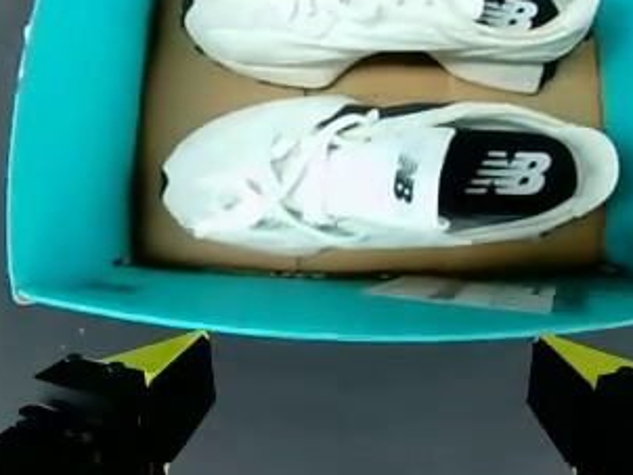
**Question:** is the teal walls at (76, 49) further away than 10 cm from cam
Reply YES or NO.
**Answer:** YES

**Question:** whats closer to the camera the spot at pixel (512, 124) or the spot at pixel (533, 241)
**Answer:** the spot at pixel (512, 124)

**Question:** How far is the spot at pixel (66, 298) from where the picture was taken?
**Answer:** 20.7 cm

